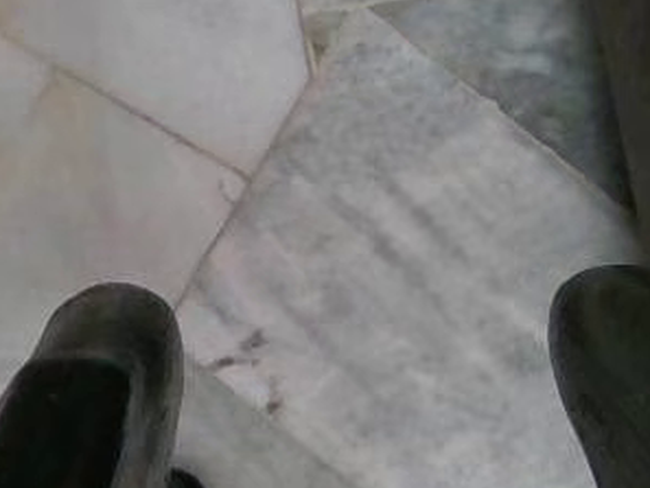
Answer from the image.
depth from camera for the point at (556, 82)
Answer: 69.7 centimetres
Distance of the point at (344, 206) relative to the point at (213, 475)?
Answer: 22.0 centimetres
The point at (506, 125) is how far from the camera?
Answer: 68.8 centimetres
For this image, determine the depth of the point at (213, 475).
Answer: 63.1 centimetres
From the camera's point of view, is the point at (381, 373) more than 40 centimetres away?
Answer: yes
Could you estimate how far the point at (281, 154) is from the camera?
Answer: 66.3 centimetres
